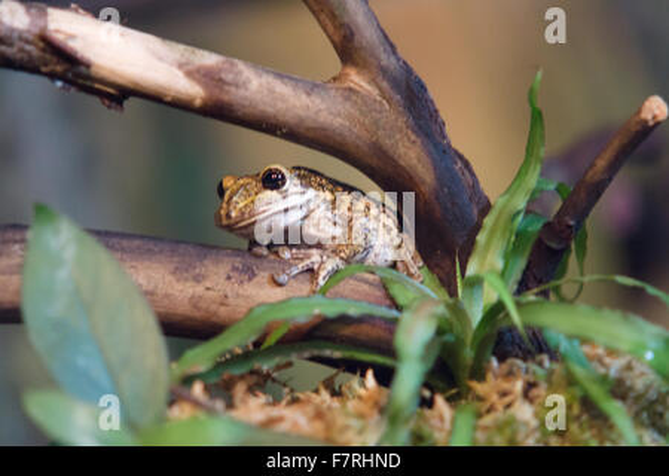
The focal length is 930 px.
[INFO] the frog major axis length: 0.07 meters.
